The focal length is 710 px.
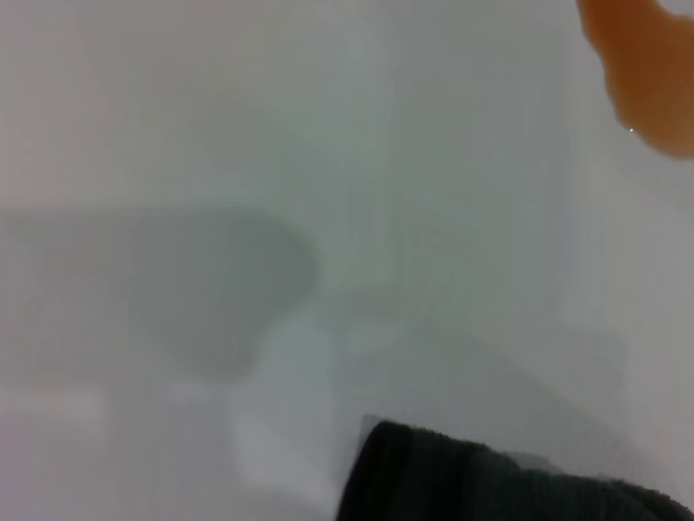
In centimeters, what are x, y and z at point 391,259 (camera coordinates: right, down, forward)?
(1.4, 0.0, 22.3)

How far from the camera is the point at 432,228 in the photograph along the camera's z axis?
22.7cm

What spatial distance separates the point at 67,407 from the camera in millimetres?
198

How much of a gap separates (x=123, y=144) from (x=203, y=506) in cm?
10.9

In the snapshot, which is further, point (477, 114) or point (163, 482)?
point (477, 114)

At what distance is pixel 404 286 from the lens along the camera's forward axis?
22.2 centimetres

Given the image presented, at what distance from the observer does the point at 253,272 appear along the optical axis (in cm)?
21.4

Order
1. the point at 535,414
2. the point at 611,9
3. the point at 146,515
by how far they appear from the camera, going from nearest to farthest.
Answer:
the point at 146,515 < the point at 535,414 < the point at 611,9

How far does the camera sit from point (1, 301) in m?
0.201

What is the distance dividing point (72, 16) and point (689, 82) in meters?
0.208

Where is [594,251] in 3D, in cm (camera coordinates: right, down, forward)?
(8.1, -0.3, 23.5)

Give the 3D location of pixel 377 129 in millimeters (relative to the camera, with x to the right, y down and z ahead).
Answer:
(10, -43, 230)

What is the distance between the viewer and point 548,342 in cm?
22.6

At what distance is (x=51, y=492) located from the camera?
0.194 m

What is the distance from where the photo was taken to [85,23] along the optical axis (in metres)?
0.220

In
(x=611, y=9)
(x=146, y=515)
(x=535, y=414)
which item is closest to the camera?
(x=146, y=515)

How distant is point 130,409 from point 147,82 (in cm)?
9.9

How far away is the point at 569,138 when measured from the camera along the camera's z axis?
241 millimetres

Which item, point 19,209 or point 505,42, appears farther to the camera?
point 505,42

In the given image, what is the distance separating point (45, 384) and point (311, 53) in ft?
0.426

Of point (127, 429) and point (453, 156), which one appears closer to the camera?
point (127, 429)

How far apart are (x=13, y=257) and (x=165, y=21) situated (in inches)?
3.42
